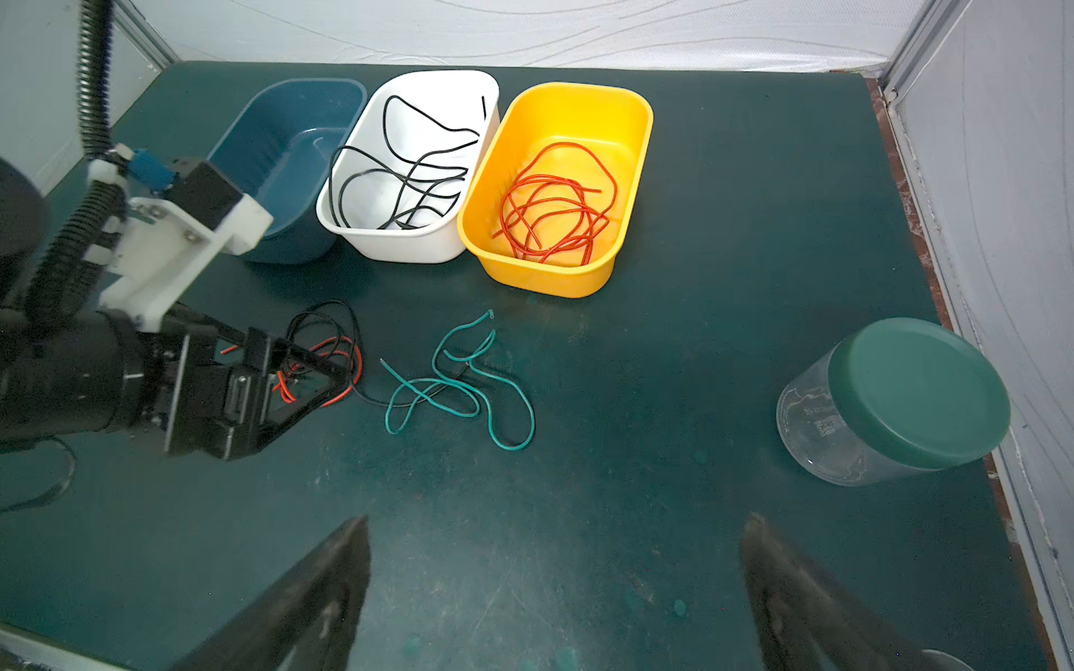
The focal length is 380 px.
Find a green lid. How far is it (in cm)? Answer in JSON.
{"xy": [919, 395], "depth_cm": 21.1}
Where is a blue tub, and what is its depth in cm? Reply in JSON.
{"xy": [273, 150], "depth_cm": 51.3}
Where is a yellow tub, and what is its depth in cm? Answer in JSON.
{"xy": [602, 117], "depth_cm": 45.5}
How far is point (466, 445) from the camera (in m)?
0.334
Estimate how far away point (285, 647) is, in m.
0.068
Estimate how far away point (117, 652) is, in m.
0.291
